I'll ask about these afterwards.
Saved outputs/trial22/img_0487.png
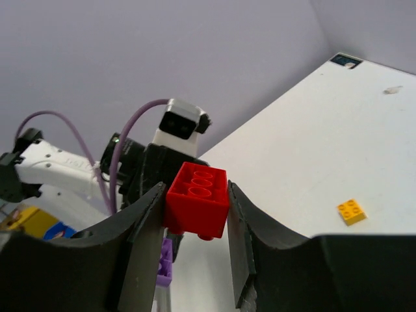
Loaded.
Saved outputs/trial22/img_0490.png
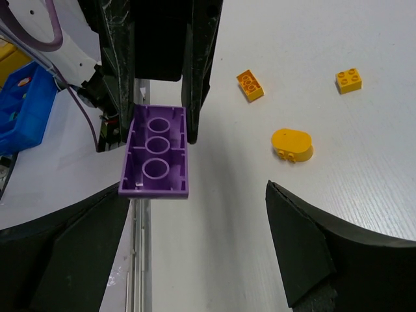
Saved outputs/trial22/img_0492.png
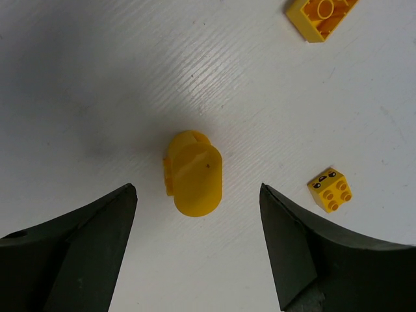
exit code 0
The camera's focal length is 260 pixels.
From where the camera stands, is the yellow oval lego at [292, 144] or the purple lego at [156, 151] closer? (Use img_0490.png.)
purple lego
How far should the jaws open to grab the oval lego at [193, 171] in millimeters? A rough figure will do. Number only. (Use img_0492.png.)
44
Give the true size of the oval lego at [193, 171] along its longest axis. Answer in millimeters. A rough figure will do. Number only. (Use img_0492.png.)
69
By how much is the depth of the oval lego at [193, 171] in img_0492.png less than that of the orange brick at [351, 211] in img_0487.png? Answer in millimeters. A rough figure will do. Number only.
228
